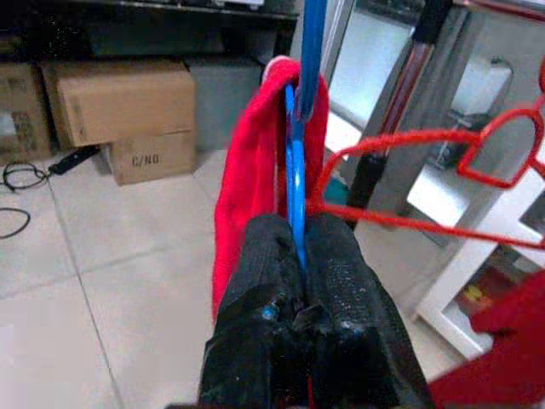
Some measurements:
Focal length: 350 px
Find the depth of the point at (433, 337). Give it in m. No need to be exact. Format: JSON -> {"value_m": 1.04}
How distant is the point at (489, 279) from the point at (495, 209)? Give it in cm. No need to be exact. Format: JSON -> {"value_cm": 22}
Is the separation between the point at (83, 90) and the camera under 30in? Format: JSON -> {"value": false}
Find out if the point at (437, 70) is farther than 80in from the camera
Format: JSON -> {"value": false}
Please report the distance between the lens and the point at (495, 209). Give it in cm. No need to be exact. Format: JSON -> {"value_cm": 83}
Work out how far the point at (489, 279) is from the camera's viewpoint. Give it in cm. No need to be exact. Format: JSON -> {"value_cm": 93}
